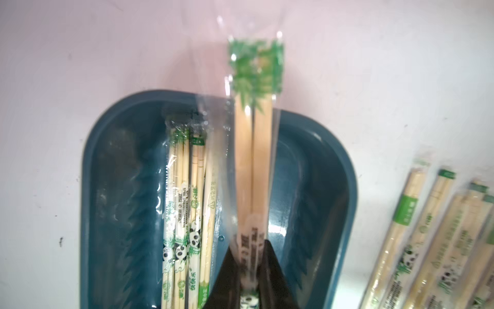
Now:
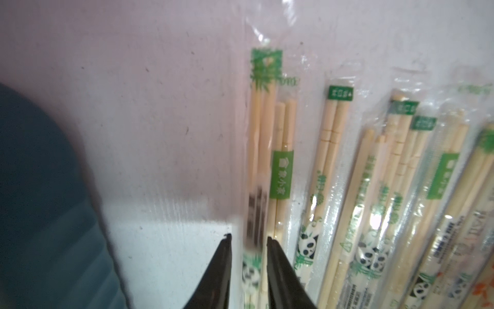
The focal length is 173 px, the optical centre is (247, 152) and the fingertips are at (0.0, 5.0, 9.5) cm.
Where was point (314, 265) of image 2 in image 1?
[411, 274]
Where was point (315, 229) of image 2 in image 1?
[418, 249]
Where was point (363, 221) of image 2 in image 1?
[449, 250]
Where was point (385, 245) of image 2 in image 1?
[458, 270]
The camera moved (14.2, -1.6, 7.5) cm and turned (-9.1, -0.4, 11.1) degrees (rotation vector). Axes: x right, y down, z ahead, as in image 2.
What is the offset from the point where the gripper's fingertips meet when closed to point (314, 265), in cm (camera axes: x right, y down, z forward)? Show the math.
Match in image 1: (411, 274)
Lens distortion: small
Corrected for the turn = (411, 274) rotated by (9.1, 0.4, -11.1) degrees = (417, 207)
Shift in x = 417 − 314 = 103 px
Pixels from centre = 417 − 247 = 170 px
Depth = (focal length × move right − pixels from centre × move ahead) ÷ shift = (173 × 14.2 − 170 × 7.5) ÷ 103 = (2456.6 − 1275) ÷ 103 = 1181.6 ÷ 103 = 11.5 cm
Right of the camera ≈ 4.5 cm
Down from the camera ≈ 7.1 cm
Offset = (right, down, depth) − fingertips = (4.5, 7.1, 11.5) − (0.0, 5.0, 9.5) = (4.5, 2.1, 2.0) cm
Between the fingers? no
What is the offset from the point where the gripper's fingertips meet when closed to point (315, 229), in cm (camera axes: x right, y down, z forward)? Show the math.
Match in image 1: (418, 249)
Lens distortion: small
Corrected for the turn = (418, 249) rotated by (9.1, 0.4, -11.1) degrees = (423, 184)
Shift in x = 423 − 315 = 108 px
Pixels from centre = 423 − 247 = 176 px
Depth = (focal length × move right − pixels from centre × move ahead) ÷ shift = (173 × 14.2 − 176 × 7.5) ÷ 108 = (2456.6 − 1320) ÷ 108 = 1136.6 ÷ 108 = 10.5 cm
Right of the camera ≈ 4.2 cm
Down from the camera ≈ 4.5 cm
Offset = (right, down, depth) − fingertips = (4.2, 4.5, 10.5) − (0.0, 5.0, 9.5) = (4.2, -0.5, 1.0) cm
Between the fingers? maybe
